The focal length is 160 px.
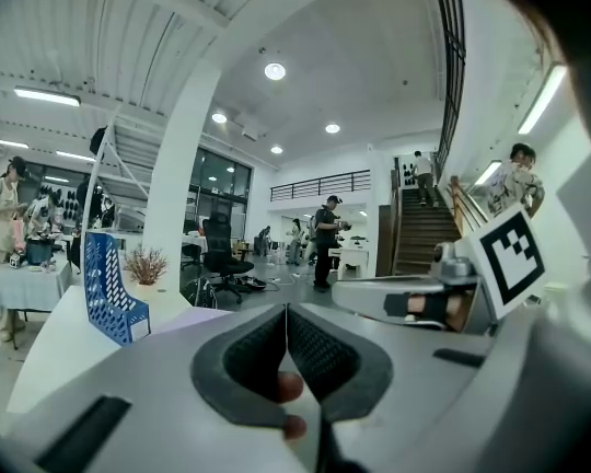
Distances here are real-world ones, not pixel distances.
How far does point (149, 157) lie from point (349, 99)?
19.707 feet

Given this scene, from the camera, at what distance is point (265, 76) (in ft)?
11.864

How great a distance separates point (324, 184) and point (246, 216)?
3794mm

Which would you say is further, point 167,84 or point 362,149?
point 362,149

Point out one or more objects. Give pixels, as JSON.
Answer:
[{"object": "file holder", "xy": [105, 290]}]

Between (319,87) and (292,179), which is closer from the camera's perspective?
(319,87)

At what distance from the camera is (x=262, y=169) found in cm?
771.4

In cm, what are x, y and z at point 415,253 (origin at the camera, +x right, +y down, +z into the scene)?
(224.5, 35.0, 277.1)

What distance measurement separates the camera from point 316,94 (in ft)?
14.238

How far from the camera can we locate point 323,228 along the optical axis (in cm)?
295.9

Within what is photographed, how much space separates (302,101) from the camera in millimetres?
4645

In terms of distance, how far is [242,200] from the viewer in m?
7.465

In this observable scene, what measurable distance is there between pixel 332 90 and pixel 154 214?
5970 mm

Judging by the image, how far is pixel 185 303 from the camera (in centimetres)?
68.9

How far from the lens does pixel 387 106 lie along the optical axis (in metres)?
4.459

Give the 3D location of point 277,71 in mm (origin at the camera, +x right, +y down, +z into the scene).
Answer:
(-373, -4037, 2923)

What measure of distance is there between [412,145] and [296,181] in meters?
5.152

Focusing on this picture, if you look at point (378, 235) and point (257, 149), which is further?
point (257, 149)
